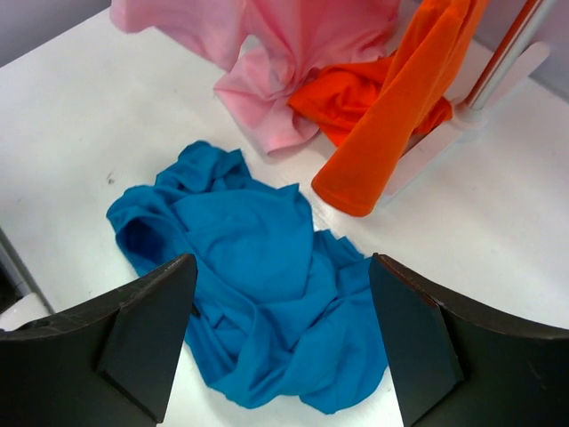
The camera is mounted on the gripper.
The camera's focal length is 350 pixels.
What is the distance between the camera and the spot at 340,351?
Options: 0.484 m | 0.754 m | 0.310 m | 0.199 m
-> 0.310 m
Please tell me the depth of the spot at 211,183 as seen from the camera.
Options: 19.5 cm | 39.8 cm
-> 39.8 cm
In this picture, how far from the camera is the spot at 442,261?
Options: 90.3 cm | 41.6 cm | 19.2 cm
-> 41.6 cm
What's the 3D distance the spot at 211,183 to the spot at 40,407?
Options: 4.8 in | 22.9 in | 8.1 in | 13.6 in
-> 13.6 in
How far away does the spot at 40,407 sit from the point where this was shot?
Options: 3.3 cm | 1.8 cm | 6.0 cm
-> 6.0 cm
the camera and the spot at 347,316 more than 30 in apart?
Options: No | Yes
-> No
